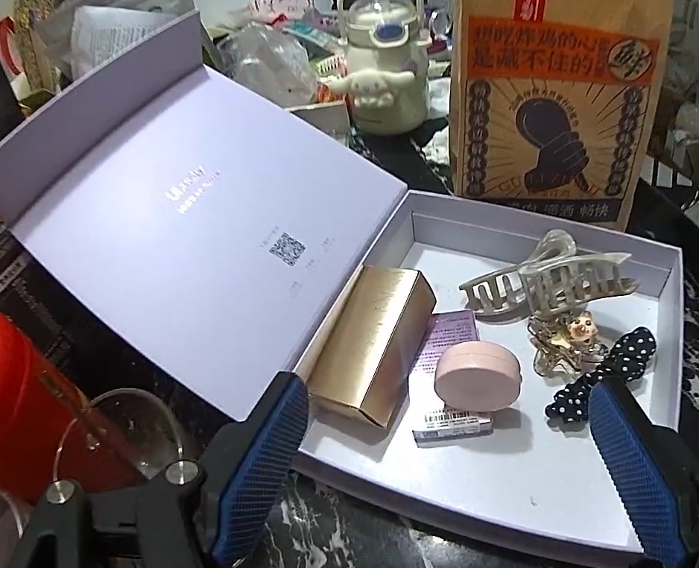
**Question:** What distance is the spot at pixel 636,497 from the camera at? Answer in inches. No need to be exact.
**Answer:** 3

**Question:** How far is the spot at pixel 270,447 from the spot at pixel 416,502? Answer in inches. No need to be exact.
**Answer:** 6

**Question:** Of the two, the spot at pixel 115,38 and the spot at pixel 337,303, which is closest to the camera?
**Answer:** spot at pixel 337,303

